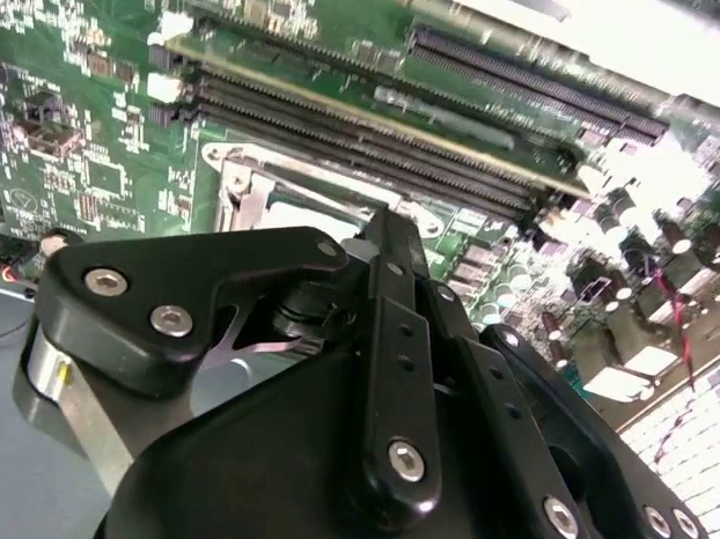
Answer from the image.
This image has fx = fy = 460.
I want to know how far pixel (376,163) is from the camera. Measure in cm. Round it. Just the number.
17

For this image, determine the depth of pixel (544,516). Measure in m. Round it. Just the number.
0.07

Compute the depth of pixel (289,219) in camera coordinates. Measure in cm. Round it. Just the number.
19

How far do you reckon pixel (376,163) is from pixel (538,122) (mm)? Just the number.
60

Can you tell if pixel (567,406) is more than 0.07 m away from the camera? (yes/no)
Yes

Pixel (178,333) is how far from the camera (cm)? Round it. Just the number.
7

